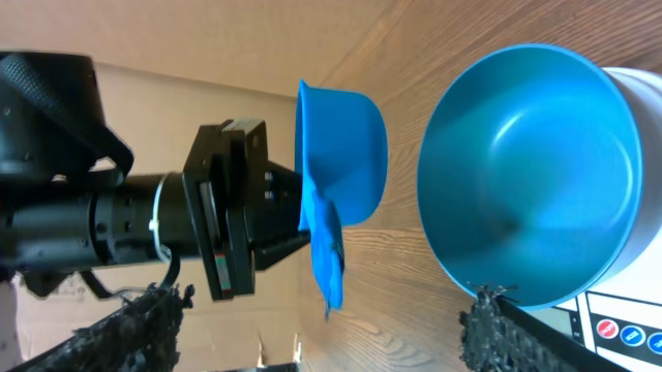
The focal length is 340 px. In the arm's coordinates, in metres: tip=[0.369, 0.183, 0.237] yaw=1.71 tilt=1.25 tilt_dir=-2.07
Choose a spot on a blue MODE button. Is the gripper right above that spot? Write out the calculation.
Blue MODE button: pixel (633, 335)
Going straight down, the gripper lands: right of the picture
Gap right in the picture ≈ -0.042 m
Gap up in the picture ≈ -0.039 m
Picture right, in the arm's axes = (cos(yaw), sin(yaw)) = (cos(1.71), sin(1.71)) = (-0.139, 0.990)
Picture up, in the arm's axes = (-sin(yaw), cos(yaw)) = (-0.990, -0.139)
Move = gap right × picture right + gap up × picture up = -0.042 × (-0.139, 0.990) + (-0.039) × (-0.990, -0.139) = (0.044, -0.036) m
Target = tip + move = (0.369, 0.183) + (0.044, -0.036) = (0.413, 0.147) m
Length of the move = √(0.044² + (-0.036)²) = 0.057 m
Lined up (within 0.02 m)? 0.057 ≥ 0.02, so no
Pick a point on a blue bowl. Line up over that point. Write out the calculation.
Blue bowl: pixel (532, 163)
Going straight down, the gripper lands: right of the picture
Gap right in the picture ≈ -0.086 m
Gap up in the picture ≈ 0.081 m
Picture right, in the arm's axes = (cos(yaw), sin(yaw)) = (cos(1.71), sin(1.71)) = (-0.139, 0.990)
Picture up, in the arm's axes = (-sin(yaw), cos(yaw)) = (-0.990, -0.139)
Move = gap right × picture right + gap up × picture up = -0.086 × (-0.139, 0.990) + 0.081 × (-0.990, -0.139) = (-0.068, -0.096) m
Target = tip + move = (0.369, 0.183) + (-0.068, -0.096) = (0.301, 0.087) m
Length of the move = √((-0.068)² + (-0.096)²) = 0.118 m
Lined up already (within 0.02 m)? 0.118 ≥ 0.02, so no
